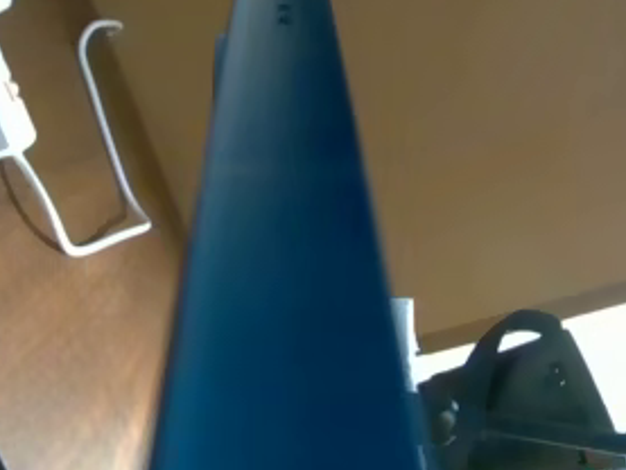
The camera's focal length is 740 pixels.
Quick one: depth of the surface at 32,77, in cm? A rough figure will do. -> 68 cm.
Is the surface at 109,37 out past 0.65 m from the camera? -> Yes.
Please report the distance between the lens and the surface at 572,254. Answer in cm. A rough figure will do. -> 99 cm.
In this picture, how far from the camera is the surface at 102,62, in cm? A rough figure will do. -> 90 cm.
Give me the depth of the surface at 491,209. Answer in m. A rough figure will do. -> 0.98 m.
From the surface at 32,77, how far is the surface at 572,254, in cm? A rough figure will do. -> 71 cm.
